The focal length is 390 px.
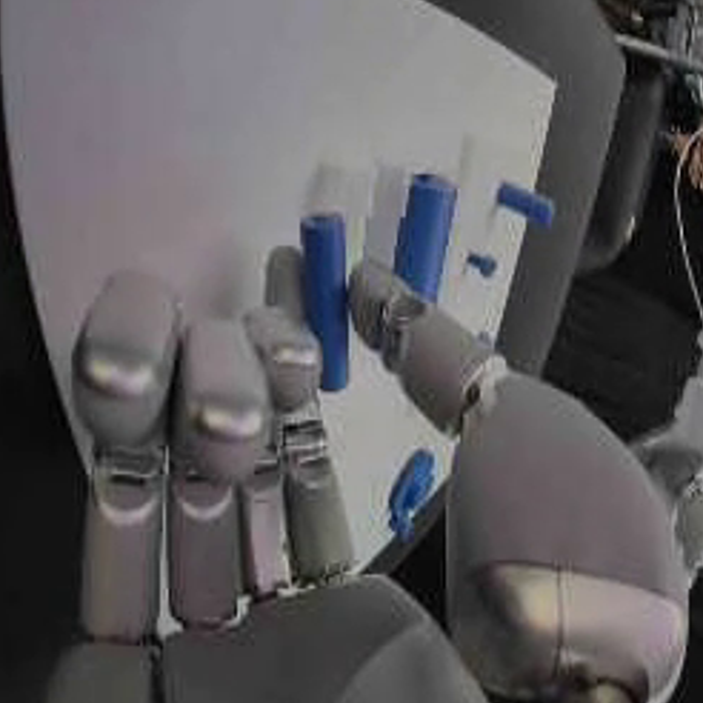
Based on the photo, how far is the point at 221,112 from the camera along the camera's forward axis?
0.11m

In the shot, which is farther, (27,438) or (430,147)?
(430,147)

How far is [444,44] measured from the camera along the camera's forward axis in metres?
0.17

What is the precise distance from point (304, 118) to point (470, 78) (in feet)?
0.38

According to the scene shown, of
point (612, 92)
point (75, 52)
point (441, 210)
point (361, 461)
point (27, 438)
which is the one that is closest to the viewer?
point (75, 52)

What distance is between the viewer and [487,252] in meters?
0.29

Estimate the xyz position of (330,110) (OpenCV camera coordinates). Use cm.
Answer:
(-0.8, -7.5, 13.8)

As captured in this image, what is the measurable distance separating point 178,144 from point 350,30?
2.96 inches

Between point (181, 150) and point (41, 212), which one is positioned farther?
point (181, 150)

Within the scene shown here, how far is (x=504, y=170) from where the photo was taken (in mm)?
259

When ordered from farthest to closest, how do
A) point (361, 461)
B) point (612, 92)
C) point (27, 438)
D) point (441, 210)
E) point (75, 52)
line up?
point (612, 92), point (361, 461), point (441, 210), point (27, 438), point (75, 52)

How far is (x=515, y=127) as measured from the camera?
0.25 meters

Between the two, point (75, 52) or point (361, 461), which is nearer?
point (75, 52)

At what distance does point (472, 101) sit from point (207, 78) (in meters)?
0.16

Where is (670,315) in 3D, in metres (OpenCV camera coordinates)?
(2.319, -0.216, 2.217)

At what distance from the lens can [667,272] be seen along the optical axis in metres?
2.27

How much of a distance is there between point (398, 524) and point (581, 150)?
428 mm

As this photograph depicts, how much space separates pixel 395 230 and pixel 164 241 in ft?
0.39

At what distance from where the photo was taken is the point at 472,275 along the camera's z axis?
0.923 ft

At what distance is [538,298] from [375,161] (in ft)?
1.36

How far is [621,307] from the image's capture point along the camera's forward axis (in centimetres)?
212.9

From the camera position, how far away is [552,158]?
13.57 inches

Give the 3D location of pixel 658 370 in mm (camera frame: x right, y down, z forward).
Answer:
(1740, 80, 1759)
